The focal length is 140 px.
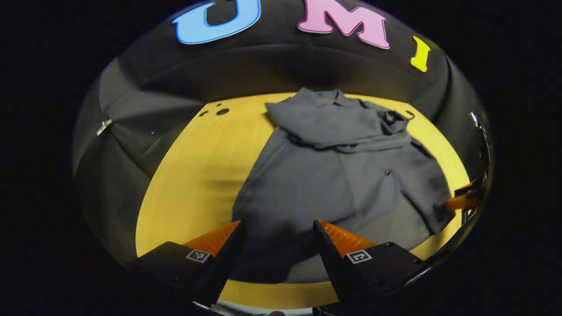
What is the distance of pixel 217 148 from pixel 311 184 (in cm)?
24.8

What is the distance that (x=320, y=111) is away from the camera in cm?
35.4

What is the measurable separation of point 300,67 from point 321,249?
22.48 inches

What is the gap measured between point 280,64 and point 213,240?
55.9 centimetres

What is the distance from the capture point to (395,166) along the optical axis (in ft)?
0.758

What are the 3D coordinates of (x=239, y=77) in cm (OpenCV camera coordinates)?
(-15.9, -37.1, 43.6)

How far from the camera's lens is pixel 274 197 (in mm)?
225

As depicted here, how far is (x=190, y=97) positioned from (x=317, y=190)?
2.213ft

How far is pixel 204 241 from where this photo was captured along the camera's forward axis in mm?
85

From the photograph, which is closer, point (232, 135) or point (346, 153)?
point (346, 153)

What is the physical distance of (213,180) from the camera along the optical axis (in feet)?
0.859

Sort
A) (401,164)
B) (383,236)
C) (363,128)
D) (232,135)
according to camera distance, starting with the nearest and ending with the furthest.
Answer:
(383,236)
(401,164)
(363,128)
(232,135)

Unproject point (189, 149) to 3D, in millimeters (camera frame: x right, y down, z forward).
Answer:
(-262, -40, 343)

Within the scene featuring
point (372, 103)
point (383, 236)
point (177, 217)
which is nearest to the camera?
point (383, 236)

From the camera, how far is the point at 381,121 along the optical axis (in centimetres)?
28.4

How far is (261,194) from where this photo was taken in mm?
231

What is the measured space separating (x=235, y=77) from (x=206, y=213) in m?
0.528

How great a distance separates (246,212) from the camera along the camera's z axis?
0.683 feet

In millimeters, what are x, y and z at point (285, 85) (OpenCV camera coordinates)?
(21, -350, 498)

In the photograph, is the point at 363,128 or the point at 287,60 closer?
the point at 363,128

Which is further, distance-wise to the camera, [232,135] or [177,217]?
[232,135]

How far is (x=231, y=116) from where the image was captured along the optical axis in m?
0.439

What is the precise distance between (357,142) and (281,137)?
0.572 ft
